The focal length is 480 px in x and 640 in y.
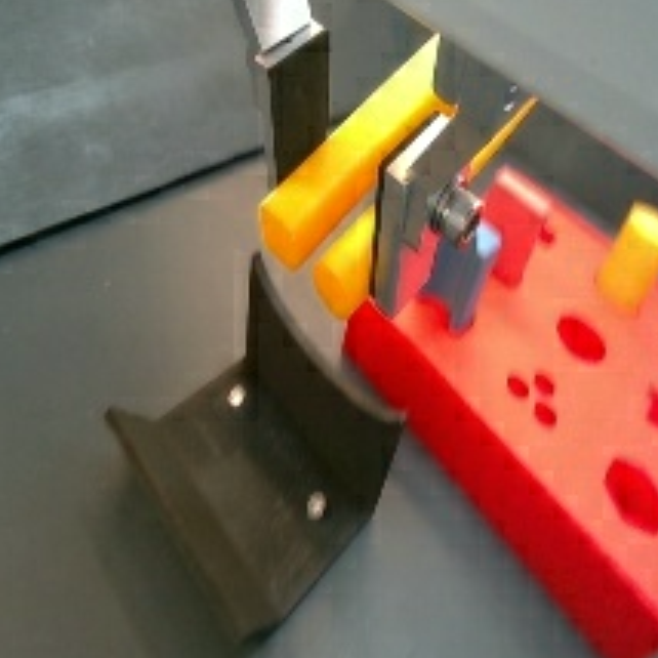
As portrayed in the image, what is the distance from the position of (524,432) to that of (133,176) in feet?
1.128

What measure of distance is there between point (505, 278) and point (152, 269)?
27.3 centimetres

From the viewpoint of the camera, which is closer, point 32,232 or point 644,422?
point 644,422

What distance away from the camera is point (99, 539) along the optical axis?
0.845 feet

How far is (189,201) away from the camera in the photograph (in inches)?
17.03

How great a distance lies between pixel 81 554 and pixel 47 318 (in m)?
0.142

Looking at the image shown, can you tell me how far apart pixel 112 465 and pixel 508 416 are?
0.238m

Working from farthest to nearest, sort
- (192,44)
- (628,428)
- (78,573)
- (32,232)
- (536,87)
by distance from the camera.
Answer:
(192,44) → (32,232) → (628,428) → (78,573) → (536,87)

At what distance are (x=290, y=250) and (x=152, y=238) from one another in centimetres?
29.3

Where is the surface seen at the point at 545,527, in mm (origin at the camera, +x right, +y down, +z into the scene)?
(123, 85, 273)

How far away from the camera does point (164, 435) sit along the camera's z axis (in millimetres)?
290

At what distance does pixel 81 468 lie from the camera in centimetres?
27.7

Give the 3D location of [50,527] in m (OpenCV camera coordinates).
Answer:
(-0.150, 0.081, 0.256)

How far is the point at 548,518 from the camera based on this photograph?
0.270 metres

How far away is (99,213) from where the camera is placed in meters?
0.401

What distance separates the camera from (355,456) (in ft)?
0.911

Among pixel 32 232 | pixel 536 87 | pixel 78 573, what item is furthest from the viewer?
pixel 32 232

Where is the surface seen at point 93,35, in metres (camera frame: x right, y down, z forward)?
(-0.200, -0.188, 0.400)

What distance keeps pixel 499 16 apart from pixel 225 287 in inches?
12.97

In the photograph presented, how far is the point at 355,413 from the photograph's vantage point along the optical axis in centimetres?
26.5

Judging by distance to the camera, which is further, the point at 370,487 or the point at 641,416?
the point at 641,416

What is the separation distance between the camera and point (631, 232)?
353 millimetres

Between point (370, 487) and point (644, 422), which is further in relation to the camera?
point (644, 422)
